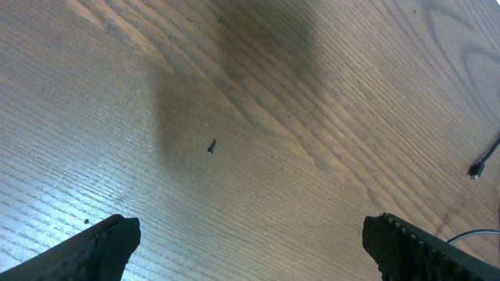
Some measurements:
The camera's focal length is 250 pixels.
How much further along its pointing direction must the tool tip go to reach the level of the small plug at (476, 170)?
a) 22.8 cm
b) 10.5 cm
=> a
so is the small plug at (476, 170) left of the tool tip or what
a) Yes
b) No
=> b
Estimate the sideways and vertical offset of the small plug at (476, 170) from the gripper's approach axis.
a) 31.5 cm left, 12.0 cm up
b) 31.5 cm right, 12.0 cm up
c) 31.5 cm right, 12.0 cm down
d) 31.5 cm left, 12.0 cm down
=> c
